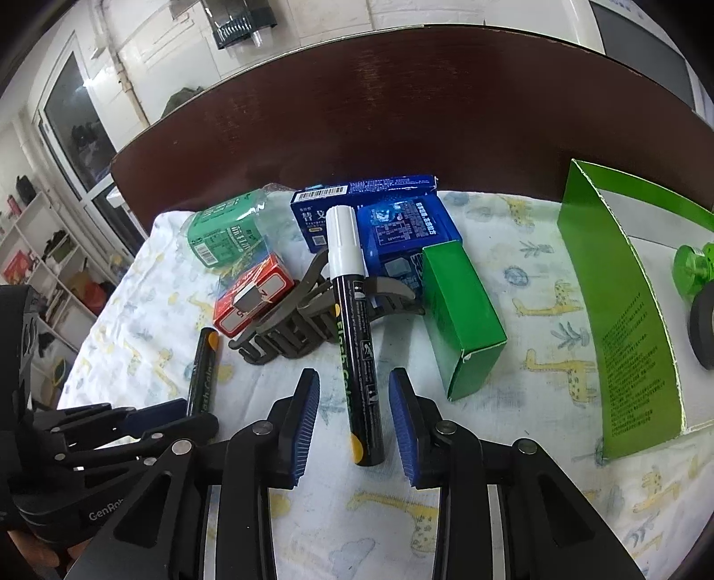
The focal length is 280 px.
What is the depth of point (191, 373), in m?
0.188
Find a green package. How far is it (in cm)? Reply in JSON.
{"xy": [224, 230], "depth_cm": 22.3}
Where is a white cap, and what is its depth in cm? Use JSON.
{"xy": [346, 258], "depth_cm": 13.8}
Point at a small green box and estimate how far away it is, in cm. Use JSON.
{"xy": [464, 329], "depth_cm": 10.0}
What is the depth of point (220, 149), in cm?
23.8
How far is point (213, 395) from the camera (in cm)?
17.2
